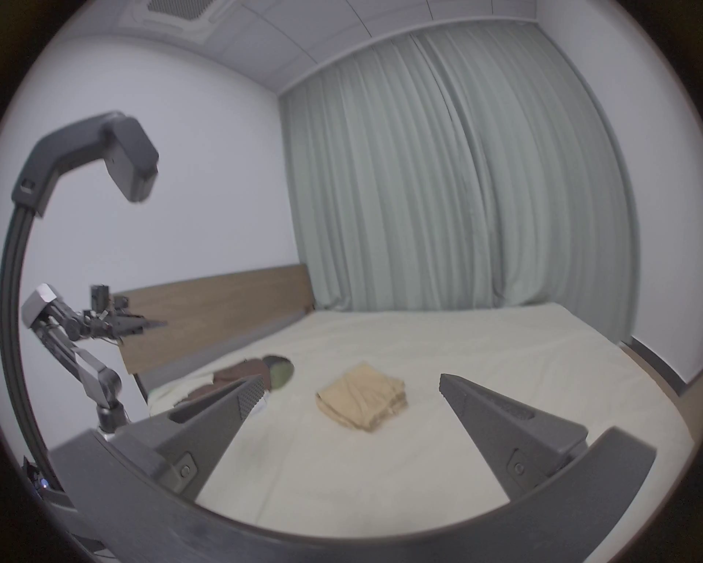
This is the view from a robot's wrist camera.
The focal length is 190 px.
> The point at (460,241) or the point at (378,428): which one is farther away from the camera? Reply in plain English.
The point at (460,241) lies farther out.
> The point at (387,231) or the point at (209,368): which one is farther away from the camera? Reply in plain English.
The point at (387,231) lies farther out.
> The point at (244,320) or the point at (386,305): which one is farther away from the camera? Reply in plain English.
The point at (386,305) lies farther out.
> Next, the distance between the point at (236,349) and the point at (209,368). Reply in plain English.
roughly 0.276 m
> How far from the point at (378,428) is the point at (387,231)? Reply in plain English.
Approximately 1.266 m.
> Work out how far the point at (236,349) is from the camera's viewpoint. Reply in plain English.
Its depth is about 1.073 m.
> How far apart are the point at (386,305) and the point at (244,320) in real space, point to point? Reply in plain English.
roughly 1.060 m
